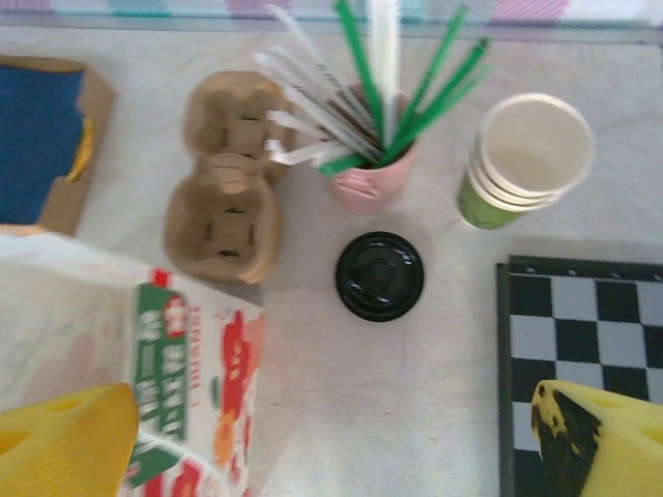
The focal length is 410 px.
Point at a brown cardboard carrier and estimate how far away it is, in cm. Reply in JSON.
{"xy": [224, 217], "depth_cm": 43.1}
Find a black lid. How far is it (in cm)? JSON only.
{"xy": [378, 268], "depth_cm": 42.2}
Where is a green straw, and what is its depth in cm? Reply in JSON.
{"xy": [348, 21], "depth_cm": 32.3}
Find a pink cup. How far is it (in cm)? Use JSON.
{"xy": [365, 191], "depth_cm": 39.6}
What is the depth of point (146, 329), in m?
0.204
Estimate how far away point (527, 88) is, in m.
0.496
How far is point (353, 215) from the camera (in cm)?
46.8
